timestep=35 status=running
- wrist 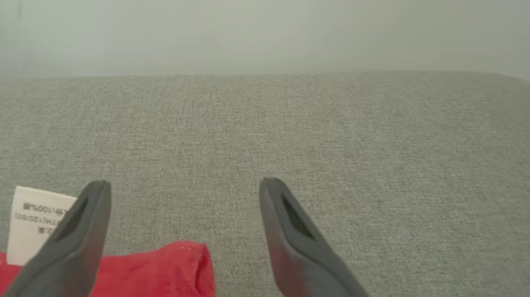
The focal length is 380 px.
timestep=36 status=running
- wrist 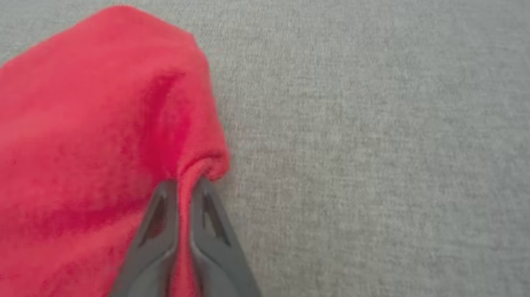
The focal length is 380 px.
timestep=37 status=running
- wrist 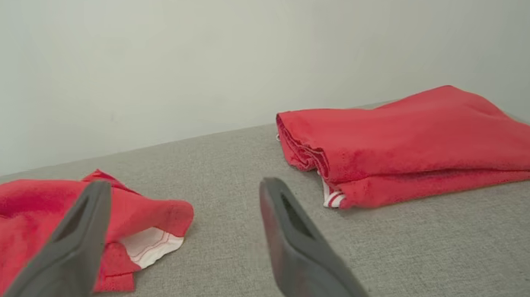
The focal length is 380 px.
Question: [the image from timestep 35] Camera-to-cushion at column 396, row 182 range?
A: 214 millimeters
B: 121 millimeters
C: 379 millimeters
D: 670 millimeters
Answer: A

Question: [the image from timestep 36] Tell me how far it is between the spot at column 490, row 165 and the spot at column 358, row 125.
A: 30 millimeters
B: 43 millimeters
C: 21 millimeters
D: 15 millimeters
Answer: B

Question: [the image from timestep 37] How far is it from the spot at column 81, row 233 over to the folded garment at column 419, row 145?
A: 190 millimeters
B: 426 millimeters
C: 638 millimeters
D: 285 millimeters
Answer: D

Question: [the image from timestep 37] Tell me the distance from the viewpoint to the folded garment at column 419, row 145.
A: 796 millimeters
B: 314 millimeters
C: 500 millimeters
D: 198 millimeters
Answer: B

